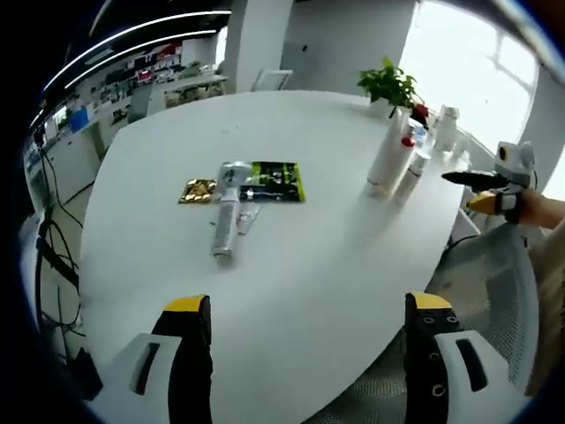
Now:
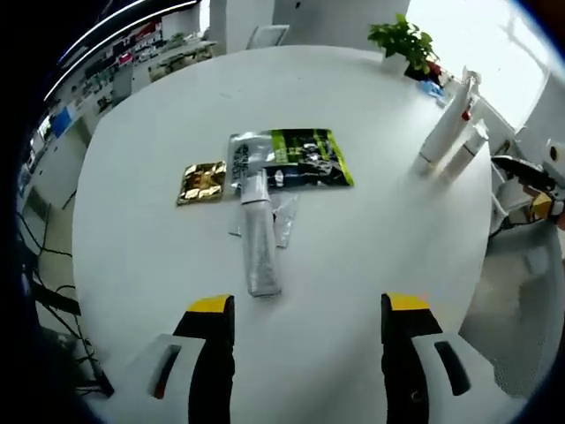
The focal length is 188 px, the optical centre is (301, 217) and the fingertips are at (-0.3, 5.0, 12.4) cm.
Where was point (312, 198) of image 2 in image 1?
[272, 208]
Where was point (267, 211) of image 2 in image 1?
[235, 208]
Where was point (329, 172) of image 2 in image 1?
[287, 192]
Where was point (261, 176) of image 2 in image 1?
[237, 188]
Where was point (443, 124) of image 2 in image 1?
[384, 151]
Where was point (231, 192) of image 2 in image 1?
[217, 198]
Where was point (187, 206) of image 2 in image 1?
[185, 204]
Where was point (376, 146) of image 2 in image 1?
[334, 176]
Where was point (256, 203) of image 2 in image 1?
[228, 202]
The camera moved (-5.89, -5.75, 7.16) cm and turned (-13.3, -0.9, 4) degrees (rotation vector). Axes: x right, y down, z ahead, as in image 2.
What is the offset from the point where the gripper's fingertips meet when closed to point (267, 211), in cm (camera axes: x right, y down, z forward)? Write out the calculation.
Same point in image 1: (235, 208)
Lens distortion: small
Without the rotation = (235, 208) rotated by (13.3, 0.9, -4) degrees = (234, 168)
Shift in y = 168 − 211 = -43 px
Pixels from centre = 168 − 217 = -49 px
Depth = (focal length × move down − pixels from centre × move ahead) / shift = (188 × (-5.75) − (-49) × 7.16) / (-43) = (-1081 − (-350.84)) / (-43) = -730.16 / (-43) = 17.0 cm
Right of the camera = (x − centre x) × depth / focal length = (267 − 301) × 17.0 / 188 = -3.1 cm
Down from the camera = (y − centre y) × depth / focal length = (211 − 217) × 17.0 / 188 = -0.5 cm
From the fingertips = (right, down, depth) − fingertips = (-3.1, -0.5, 17.0) − (-0.3, 5.0, 12.4) = (-2.8, -5.5, 4.6) cm
Between the fingers? no
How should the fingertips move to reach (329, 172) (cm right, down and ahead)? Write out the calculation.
Same point in image 1: (287, 192)
Lens distortion: small
Without the rotation = (287, 192) rotated by (13.3, 0.9, -4) degrees = (286, 146)
Shift in x = 286 − 329 = -43 px
Pixels from centre = 286 − 301 = -15 px
Depth = (focal length × move right − pixels from centre × move ahead) / shift = (188 × (-5.89) − (-15) × 7.16) / (-43) = (-1107.32 − (-107.4)) / (-43) = -999.92 / (-43) = 23.3 cm
Right of the camera ≈ 3.6 cm
Down from the camera ≈ -5.7 cm
From the fingertips = (right, down, depth) − fingertips = (3.6, -5.7, 23.3) − (-0.3, 5.0, 12.4) = (3.9, -10.7, 10.9) cm
Between the fingers? no
